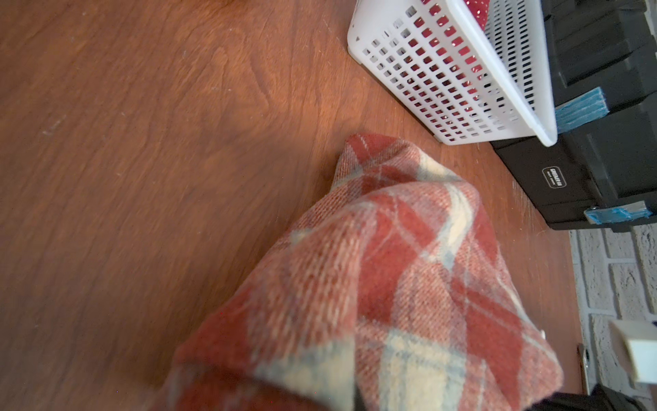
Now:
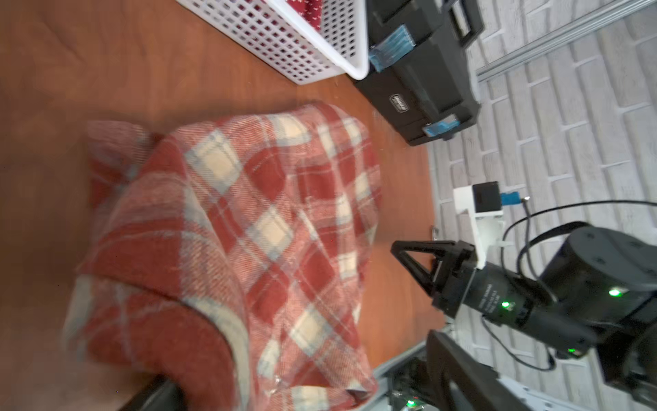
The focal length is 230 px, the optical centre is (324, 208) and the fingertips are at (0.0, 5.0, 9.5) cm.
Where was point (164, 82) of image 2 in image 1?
[330, 128]
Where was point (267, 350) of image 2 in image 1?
out of view
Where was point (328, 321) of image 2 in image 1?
out of view
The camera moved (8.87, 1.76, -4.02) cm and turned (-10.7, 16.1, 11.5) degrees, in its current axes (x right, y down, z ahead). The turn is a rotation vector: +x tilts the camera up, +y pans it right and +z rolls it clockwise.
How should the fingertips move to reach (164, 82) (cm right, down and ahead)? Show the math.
In image 1: (330, 128)
Lens distortion: small
Corrected for the turn = (330, 128) rotated by (10.7, -16.1, -11.5) degrees = (238, 78)
Parallax in x = 238 − 164 = 74 px
Pixels from centre = 238 − 324 = -86 px
Depth = (focal length × move right − pixels from centre × move ahead) / parallax = (230 × 8.87 − (-86) × (-4.02)) / 74 = (2040.1 − 345.72) / 74 = 1694.38 / 74 = 22.9 cm
Right of the camera ≈ -16.0 cm
Down from the camera ≈ -11.8 cm
From the fingertips = (right, down, depth) − fingertips = (-16.0, -11.8, 22.9) − (0.0, 5.0, 9.5) = (-16.0, -16.8, 13.4) cm
Would closing now pinch that exact spot? no
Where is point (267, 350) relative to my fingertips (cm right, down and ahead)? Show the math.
In image 1: out of view, so can't triangulate
Depth by eye ≈ 24.4 cm
Right of the camera ≈ -6.1 cm
Down from the camera ≈ 14.1 cm
From the fingertips = (right, down, depth) − fingertips = (-6.1, 14.1, 24.4) − (0.0, 5.0, 9.5) = (-6.1, 9.1, 14.9) cm
Would closing now pinch that exact spot? no
